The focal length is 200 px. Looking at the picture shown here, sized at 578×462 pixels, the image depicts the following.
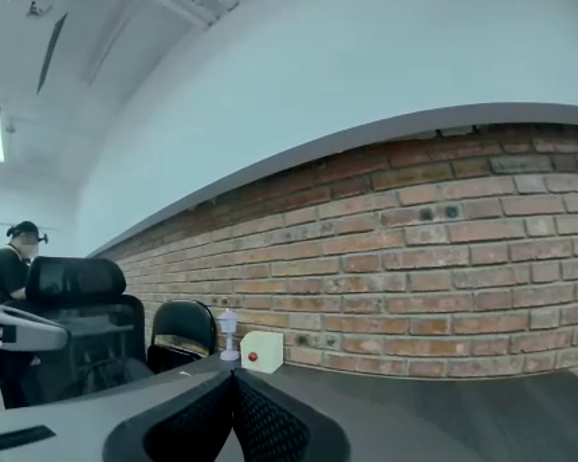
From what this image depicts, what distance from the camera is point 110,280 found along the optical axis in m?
0.53

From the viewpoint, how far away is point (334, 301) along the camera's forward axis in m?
0.61

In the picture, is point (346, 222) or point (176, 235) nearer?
point (346, 222)

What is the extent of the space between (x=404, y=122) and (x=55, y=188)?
178.53 inches

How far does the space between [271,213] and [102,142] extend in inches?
116.69

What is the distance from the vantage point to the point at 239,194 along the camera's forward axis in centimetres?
85.1

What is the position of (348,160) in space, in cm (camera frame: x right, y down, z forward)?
(19.6, -23.2, 67.7)

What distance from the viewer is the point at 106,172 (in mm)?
1571

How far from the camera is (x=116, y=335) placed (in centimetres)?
47.5

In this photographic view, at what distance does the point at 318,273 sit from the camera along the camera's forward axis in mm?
646

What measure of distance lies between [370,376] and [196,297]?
78.6cm

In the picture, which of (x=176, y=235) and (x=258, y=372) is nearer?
(x=258, y=372)

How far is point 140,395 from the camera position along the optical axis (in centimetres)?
31.0

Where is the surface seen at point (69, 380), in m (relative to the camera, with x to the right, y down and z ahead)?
(-0.592, 0.405, 0.248)

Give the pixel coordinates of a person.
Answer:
[20, 255]

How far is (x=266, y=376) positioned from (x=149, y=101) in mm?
2006

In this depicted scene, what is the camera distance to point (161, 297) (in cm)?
98.5

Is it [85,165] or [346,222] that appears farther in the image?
[85,165]
